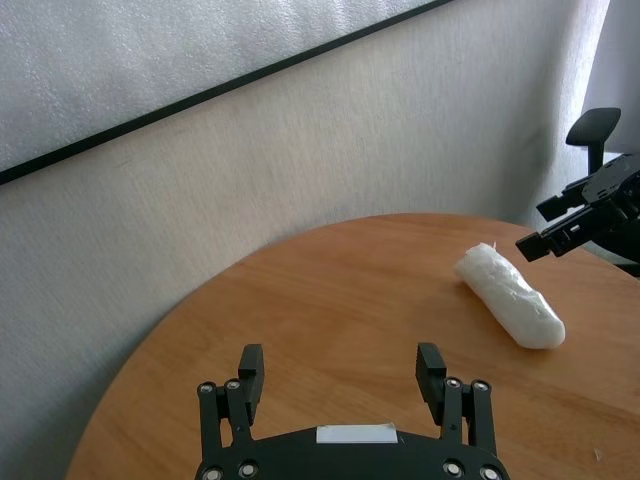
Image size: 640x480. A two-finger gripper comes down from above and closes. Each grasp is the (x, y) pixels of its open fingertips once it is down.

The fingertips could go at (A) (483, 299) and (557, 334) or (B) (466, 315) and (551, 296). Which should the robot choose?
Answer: B

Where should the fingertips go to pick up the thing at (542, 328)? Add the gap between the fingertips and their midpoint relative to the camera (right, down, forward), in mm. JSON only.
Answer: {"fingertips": [[473, 322], [533, 278]], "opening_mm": 87, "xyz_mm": [192, 57, 396]}

